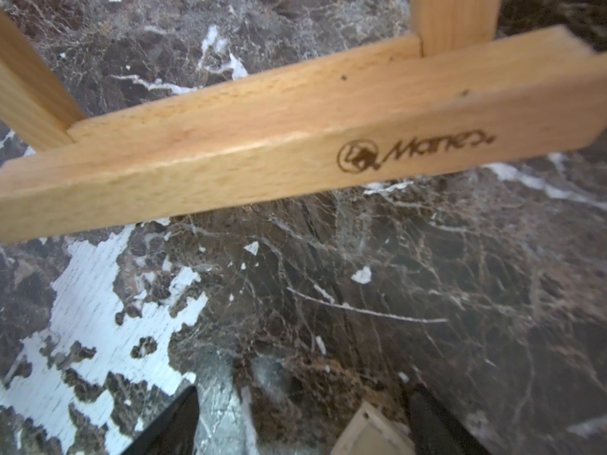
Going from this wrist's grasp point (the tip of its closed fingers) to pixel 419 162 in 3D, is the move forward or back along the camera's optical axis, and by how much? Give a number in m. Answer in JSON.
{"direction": "back", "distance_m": 0.027}

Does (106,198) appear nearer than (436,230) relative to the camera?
Yes

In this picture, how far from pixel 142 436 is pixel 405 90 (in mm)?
106

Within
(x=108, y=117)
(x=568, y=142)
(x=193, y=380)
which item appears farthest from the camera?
(x=193, y=380)

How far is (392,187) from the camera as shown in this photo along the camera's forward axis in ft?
0.38

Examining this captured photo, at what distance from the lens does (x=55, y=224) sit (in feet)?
0.28

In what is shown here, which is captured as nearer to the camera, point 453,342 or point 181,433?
point 181,433

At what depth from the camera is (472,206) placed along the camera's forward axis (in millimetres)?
107

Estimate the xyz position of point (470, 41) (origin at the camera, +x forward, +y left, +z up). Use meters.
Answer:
(0.069, -0.045, 0.047)

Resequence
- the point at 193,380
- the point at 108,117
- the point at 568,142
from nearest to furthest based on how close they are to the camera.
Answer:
the point at 568,142, the point at 108,117, the point at 193,380

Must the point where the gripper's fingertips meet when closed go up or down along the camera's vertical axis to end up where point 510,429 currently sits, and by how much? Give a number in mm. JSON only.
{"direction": "down", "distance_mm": 17}

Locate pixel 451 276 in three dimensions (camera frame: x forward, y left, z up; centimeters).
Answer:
(10.4, -6.0, -1.9)

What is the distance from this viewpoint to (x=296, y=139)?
2.46 inches

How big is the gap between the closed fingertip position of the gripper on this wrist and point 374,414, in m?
0.03

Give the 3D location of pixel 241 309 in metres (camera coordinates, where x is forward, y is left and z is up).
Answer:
(0.118, 0.029, -0.036)

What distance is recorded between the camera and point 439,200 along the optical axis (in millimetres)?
110

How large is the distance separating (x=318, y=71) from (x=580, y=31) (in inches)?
4.91

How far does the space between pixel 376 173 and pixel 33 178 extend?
0.358ft

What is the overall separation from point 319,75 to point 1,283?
0.21m

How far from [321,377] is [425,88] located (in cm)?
10.3

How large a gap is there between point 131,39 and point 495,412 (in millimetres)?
260

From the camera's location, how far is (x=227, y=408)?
112 millimetres

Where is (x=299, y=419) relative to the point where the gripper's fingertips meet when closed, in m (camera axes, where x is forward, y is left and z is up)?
(0.012, 0.006, -0.023)

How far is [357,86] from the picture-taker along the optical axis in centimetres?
6.9

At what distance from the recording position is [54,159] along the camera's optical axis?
87 millimetres

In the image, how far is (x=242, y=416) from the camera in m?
0.11

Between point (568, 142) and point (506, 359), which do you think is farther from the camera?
point (506, 359)
